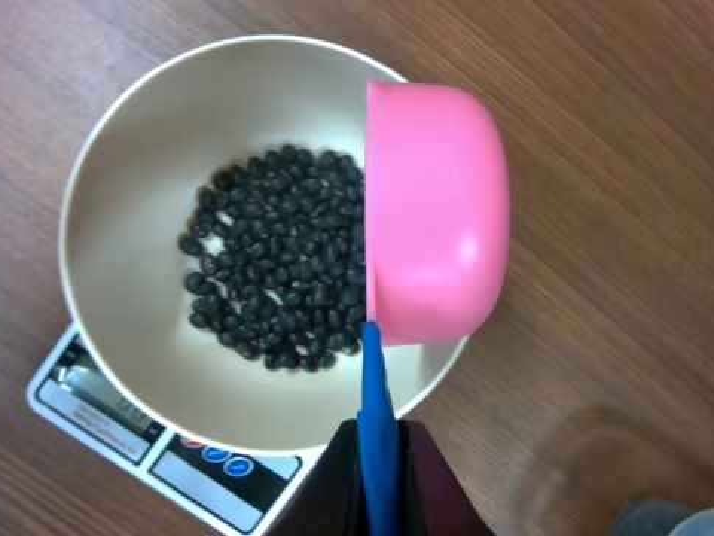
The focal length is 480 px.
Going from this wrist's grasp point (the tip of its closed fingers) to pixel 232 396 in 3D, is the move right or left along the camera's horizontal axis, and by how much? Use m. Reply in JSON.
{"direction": "left", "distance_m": 0.061}

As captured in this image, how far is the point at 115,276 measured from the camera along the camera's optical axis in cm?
21.3

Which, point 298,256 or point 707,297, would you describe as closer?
point 298,256

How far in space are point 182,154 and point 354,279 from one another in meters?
0.103

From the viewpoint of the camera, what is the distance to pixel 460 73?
12.11 inches

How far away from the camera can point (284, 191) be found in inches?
9.97

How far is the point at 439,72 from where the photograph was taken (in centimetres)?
30.7

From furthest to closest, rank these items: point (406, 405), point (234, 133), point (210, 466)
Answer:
point (210, 466), point (234, 133), point (406, 405)

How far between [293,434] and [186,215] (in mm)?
122

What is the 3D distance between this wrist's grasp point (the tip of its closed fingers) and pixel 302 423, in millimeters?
124

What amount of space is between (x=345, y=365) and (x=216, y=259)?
0.282 ft

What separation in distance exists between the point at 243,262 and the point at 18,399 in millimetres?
160

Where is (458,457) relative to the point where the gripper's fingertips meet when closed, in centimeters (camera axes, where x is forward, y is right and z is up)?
(20.8, 6.0, -8.6)

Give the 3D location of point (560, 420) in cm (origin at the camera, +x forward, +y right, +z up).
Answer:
(30.8, 13.3, -10.0)

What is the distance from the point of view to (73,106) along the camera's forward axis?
28.9 cm

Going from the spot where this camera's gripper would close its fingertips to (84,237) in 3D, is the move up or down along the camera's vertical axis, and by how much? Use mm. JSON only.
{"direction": "up", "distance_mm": 47}

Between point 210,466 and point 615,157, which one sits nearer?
point 210,466

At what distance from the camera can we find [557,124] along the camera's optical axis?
0.312 m

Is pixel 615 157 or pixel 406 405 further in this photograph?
pixel 615 157

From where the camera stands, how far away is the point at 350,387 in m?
0.237

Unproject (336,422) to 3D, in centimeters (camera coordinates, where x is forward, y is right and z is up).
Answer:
(20.9, -0.8, -6.6)

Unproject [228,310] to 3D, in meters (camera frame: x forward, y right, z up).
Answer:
(0.248, -0.065, -0.021)

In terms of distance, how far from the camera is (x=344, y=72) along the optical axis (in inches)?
8.11

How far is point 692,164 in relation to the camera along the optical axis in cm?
31.9

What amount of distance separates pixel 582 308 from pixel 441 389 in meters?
0.108

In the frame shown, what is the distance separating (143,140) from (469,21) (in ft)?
0.719

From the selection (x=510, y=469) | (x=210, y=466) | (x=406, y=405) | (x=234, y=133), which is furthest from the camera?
(x=510, y=469)
